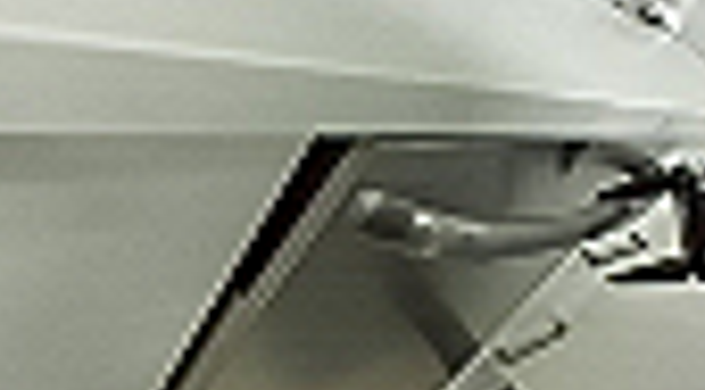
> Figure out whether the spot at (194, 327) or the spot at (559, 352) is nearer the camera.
spot at (194, 327)
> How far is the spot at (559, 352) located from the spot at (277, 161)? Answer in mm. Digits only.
1231
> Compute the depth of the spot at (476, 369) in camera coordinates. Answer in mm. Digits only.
1216
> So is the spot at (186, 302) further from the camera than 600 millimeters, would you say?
No.
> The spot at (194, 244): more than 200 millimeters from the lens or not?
Yes.
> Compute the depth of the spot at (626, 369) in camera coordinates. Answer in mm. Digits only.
1432
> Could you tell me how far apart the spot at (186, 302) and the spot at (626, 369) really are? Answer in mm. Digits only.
1194
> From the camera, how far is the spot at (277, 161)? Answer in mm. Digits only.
423
